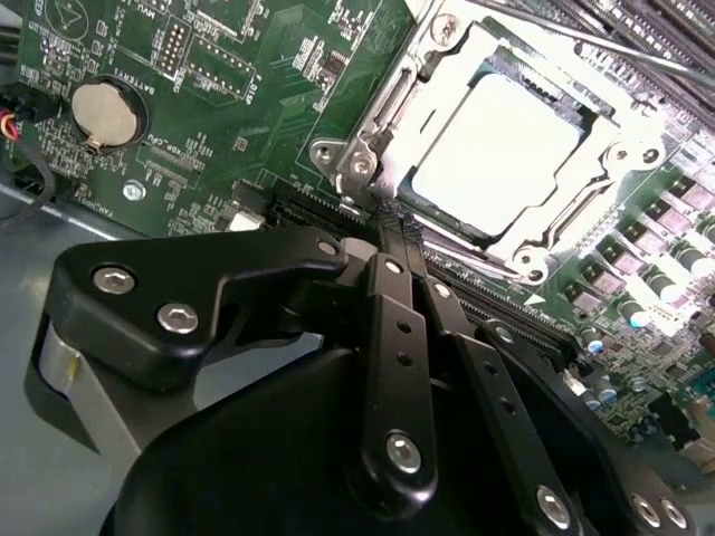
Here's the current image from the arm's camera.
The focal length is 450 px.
Prompt: Tell me the distance from the viewpoint to the chip @ [491, 151]. In inches, please. No need to be exact.
Response: 5 in

Prompt: What is the Euclidean distance between the chip @ [491, 151] and the point at [603, 402] in inches? No need to be exact.
Response: 6 in

Prompt: does the cover @ [442, 83] exceed 2.5 in in distance from the camera
Write 1 for yes and 0 for no.
Response: 1

Prompt: For this image, determine the depth of the point at [211, 69]. In inches, please. No need to be exact.
Response: 5 in

Prompt: I want to know how far the cover @ [442, 83] is from the point at [305, 411]. In inches, please. No need to be exact.
Response: 4 in

Prompt: How far is the point at [211, 69] away from the point at [231, 160] in inches? No need to be exact.
Response: 1 in

Prompt: Please report the distance between the lens and the point at [603, 402]. In inches, please. No need to be exact.
Response: 8 in

Prompt: The point at [353, 109] from the point at [512, 386], distance in inches? No need to be exact.
Response: 4 in

